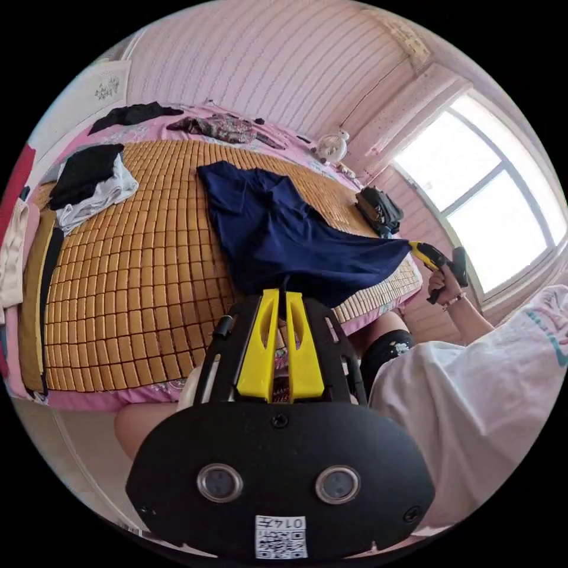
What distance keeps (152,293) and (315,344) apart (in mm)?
287

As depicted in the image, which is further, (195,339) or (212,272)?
(212,272)

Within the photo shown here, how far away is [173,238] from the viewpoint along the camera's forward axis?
28.3 centimetres

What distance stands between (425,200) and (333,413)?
2118 millimetres

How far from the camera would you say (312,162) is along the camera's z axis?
927 millimetres

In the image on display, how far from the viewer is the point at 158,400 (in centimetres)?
18.5

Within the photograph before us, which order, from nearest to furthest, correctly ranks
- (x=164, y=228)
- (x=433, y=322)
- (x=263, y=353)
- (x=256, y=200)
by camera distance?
(x=263, y=353) → (x=164, y=228) → (x=256, y=200) → (x=433, y=322)

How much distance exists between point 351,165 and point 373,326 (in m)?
2.12

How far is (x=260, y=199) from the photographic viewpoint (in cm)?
42.8

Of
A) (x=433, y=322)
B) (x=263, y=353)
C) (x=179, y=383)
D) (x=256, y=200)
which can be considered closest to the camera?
(x=263, y=353)

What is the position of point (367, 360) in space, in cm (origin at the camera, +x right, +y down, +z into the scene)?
(23.9, 21.1, 43.4)

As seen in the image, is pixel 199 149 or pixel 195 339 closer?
pixel 195 339

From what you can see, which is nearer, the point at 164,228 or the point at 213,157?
the point at 164,228

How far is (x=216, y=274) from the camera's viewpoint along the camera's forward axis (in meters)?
0.30

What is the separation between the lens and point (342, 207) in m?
0.77

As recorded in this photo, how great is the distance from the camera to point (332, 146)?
95.5cm

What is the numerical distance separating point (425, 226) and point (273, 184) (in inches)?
67.69

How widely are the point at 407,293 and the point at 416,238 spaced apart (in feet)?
3.71

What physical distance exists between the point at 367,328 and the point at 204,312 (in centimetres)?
53.8

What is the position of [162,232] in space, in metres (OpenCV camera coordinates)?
(-0.257, -0.115, 0.274)

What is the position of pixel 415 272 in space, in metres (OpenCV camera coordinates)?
(0.911, -0.116, 0.975)

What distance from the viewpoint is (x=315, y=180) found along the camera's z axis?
2.536 ft

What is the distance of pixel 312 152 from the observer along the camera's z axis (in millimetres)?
1060
